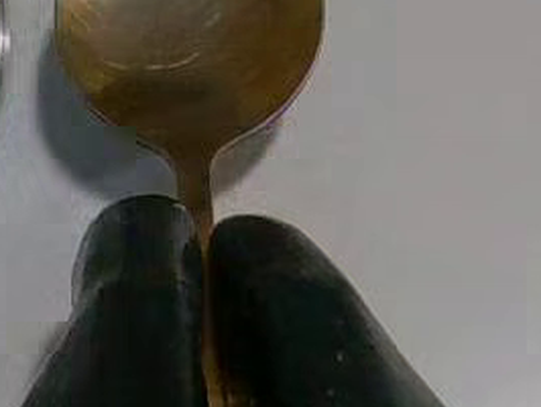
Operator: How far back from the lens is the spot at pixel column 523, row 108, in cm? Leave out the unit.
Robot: 13.3
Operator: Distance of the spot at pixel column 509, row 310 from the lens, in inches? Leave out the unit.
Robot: 4.6
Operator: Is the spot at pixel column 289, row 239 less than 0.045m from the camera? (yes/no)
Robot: no
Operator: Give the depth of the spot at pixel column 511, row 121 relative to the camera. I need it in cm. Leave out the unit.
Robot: 13.2
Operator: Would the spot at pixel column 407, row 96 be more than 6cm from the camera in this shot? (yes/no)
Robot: yes
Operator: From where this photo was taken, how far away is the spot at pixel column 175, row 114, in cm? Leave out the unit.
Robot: 12.8
